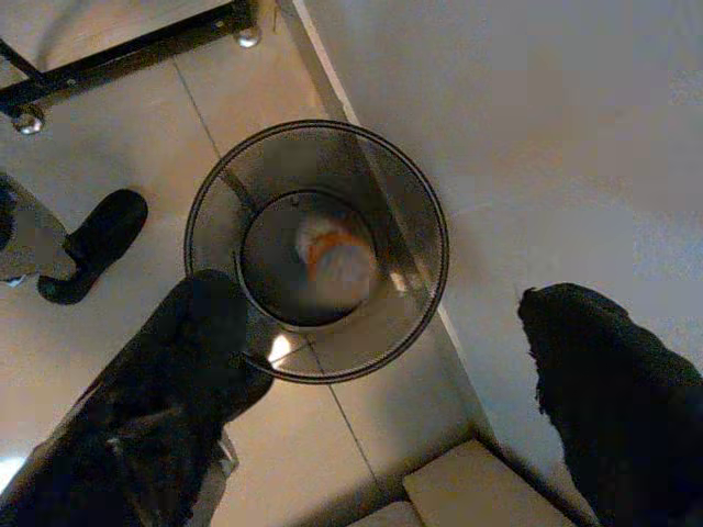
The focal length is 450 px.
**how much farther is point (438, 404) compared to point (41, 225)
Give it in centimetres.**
23.3 centimeters.

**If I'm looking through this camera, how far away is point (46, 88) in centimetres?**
58.5 centimeters.

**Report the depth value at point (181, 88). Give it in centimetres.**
64.0 centimeters.

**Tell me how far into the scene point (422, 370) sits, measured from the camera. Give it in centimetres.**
69.3 centimeters.

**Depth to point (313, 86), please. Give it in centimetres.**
67.2 centimeters.

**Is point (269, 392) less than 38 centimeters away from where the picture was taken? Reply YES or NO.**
NO.

